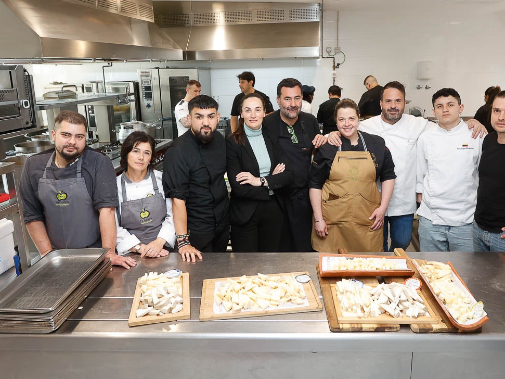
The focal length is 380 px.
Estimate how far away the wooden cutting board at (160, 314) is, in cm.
151.7
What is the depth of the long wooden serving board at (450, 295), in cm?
142.5
